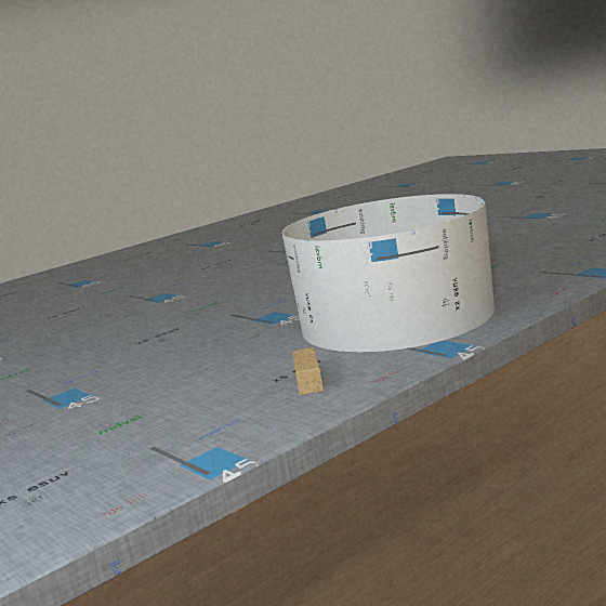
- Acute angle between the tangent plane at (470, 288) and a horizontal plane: 89°
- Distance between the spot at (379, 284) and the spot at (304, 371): 132 mm
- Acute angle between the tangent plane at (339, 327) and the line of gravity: 1°
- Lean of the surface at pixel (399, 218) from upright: 1°
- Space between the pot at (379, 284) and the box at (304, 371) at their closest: 50 mm
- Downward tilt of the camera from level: 15°
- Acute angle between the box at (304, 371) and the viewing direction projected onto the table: 1°
